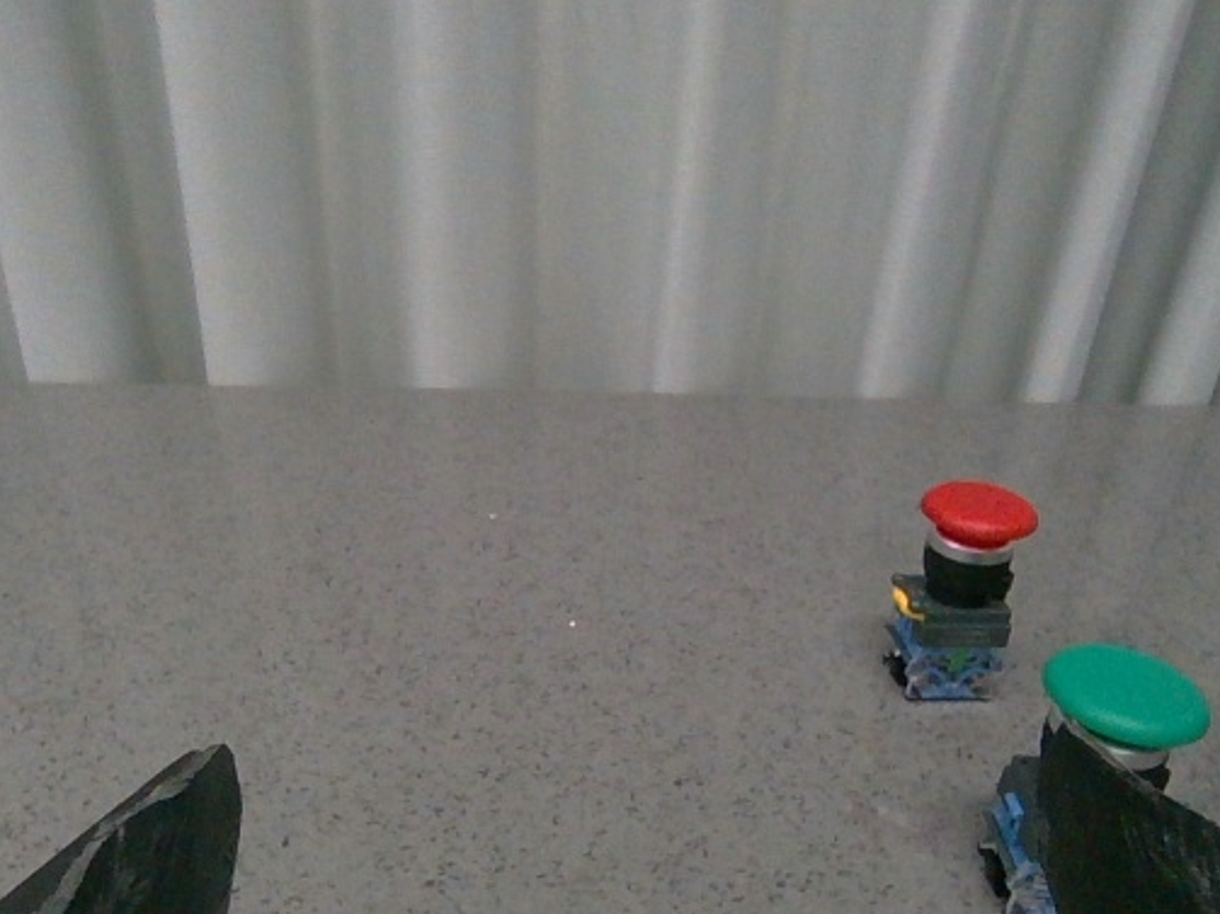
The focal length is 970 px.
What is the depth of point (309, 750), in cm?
33.8
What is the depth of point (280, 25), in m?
0.581
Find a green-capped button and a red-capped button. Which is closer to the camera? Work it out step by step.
Green-capped button: at (1124, 694), depth ≈ 24.6 cm
Red-capped button: at (978, 515), depth ≈ 33.0 cm
Comparison: 24.6 < 33.0
Closer to the camera: green-capped button
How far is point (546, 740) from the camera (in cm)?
34.4
